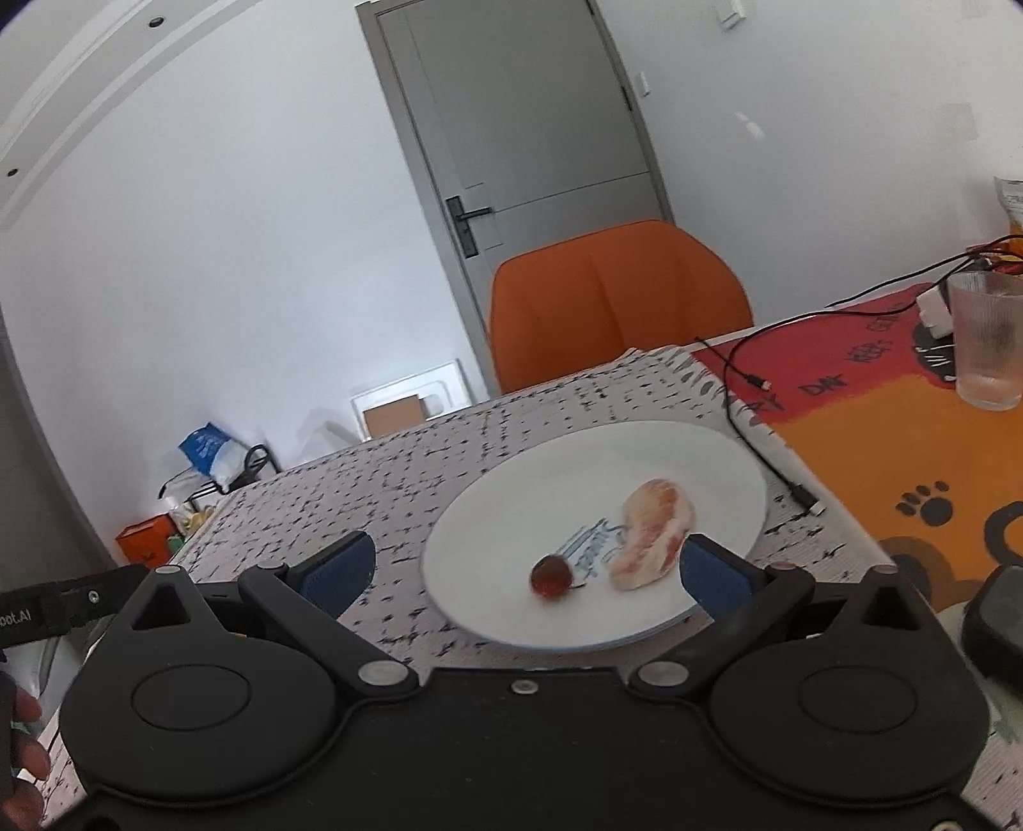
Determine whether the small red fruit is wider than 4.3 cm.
No
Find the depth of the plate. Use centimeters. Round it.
Maybe 29 cm.
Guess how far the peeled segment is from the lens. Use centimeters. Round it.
The depth is 25 cm.
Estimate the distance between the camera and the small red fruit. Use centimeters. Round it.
It's about 25 cm away.
